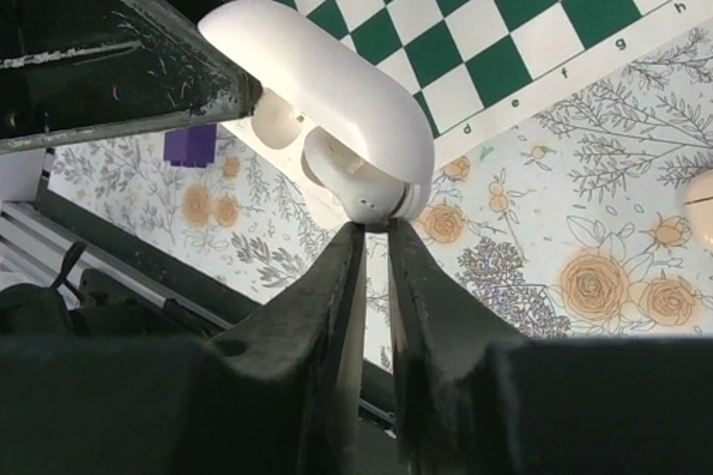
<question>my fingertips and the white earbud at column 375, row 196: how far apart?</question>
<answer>Distance is 0.014 m.</answer>
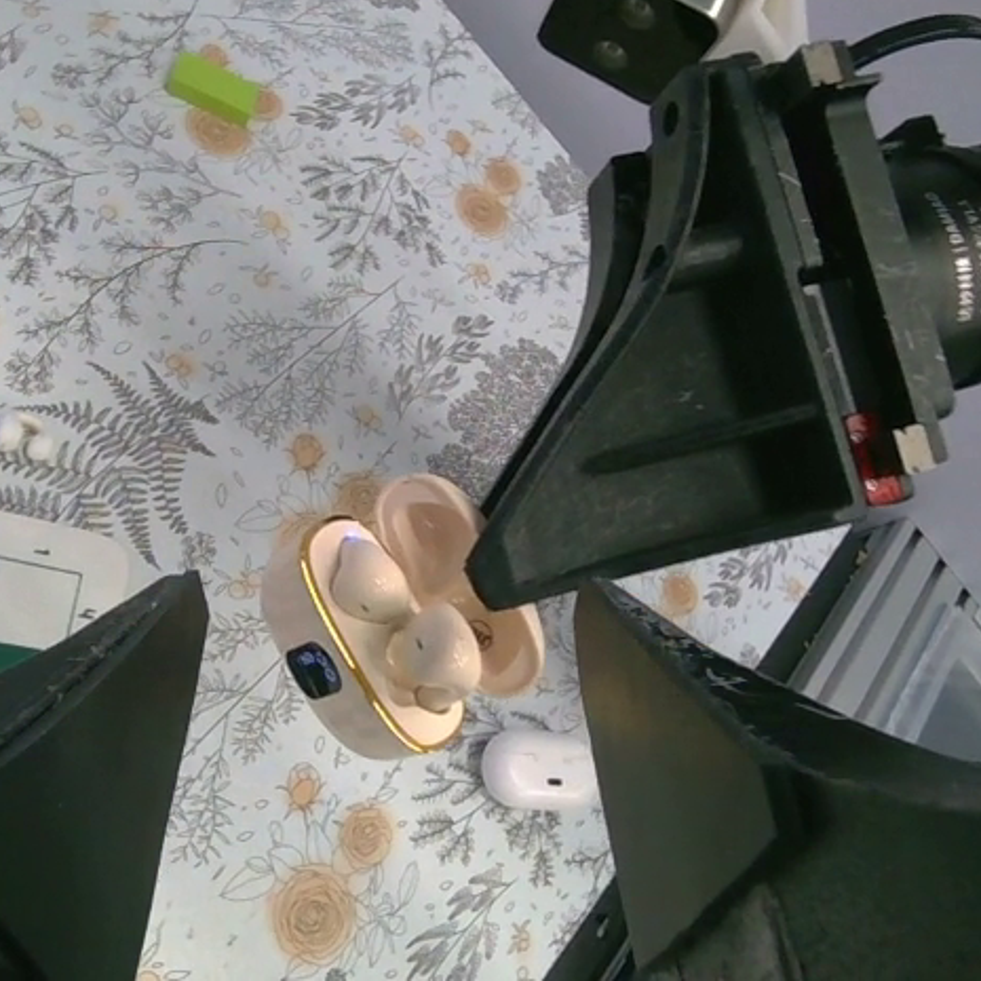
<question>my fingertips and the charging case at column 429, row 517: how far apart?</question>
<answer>Distance is 0.049 m.</answer>
